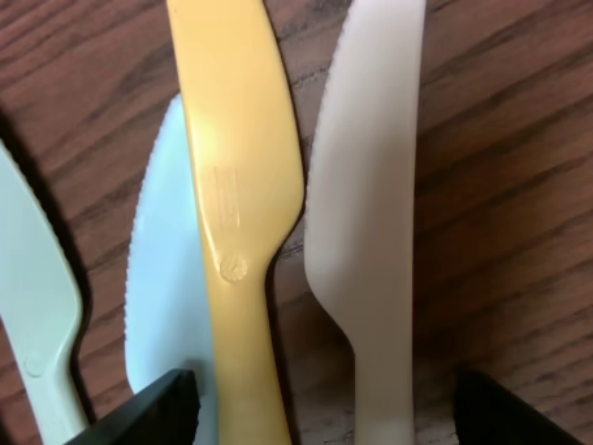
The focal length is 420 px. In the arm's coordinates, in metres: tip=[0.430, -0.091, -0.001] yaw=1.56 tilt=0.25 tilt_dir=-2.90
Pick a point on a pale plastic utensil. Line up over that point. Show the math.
Pale plastic utensil: pixel (169, 345)
Spot straight below the gripper: (320, 376)
Error right in the picture ≈ -0.035 m
Error up in the picture ≈ 0.008 m
Picture right, in the arm's axes = (cos(yaw), sin(yaw)) = (cos(1.56), sin(1.56)) = (0.011, 1.000)
Picture up, in the arm's axes = (-sin(yaw), cos(yaw)) = (-1.000, 0.011)
Move = error right · picture right + error up · picture up = -0.035 · (0.011, 1.000) + 0.008 · (-1.000, 0.011) = (-0.008, -0.035) m
Goal = tip + move = (0.430, -0.091) + (-0.008, -0.035) = (0.422, -0.126) m
Length of the move = √((-0.008)² + (-0.035)²) = 0.036 m
Already lined up (within 0.02 m)? 0.036 ≥ 0.02, so no
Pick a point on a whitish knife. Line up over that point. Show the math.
Whitish knife: pixel (359, 199)
Spot straight below the gripper: (320, 376)
Error right in the picture ≈ 0.009 m
Error up in the picture ≈ 0.042 m
Picture right, in the arm's axes = (cos(yaw), sin(yaw)) = (cos(1.56), sin(1.56)) = (0.011, 1.000)
Picture up, in the arm's axes = (-sin(yaw), cos(yaw)) = (-1.000, 0.011)
Move = error right · picture right + error up · picture up = 0.009 · (0.011, 1.000) + 0.042 · (-1.000, 0.011) = (-0.042, 0.009) m
Goal = tip + move = (0.430, -0.091) + (-0.042, 0.009) = (0.388, -0.082) m
Length of the move = √((-0.042)² + 0.009²) = 0.043 m
Already lined up (within 0.02 m)? 0.043 ≥ 0.02, so no
